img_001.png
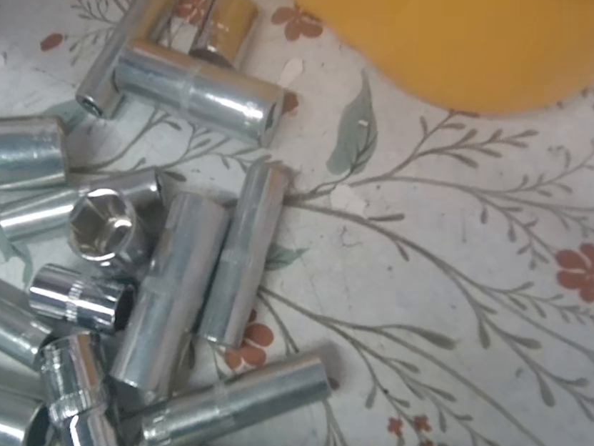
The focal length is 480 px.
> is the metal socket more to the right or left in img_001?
left
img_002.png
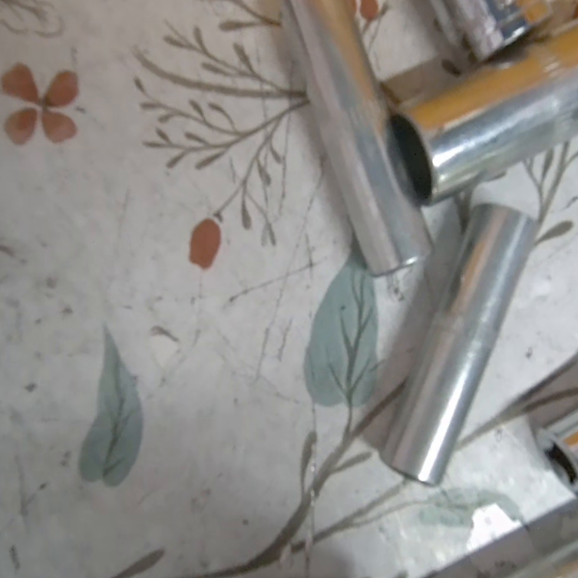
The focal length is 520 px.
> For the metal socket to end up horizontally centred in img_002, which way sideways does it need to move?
left
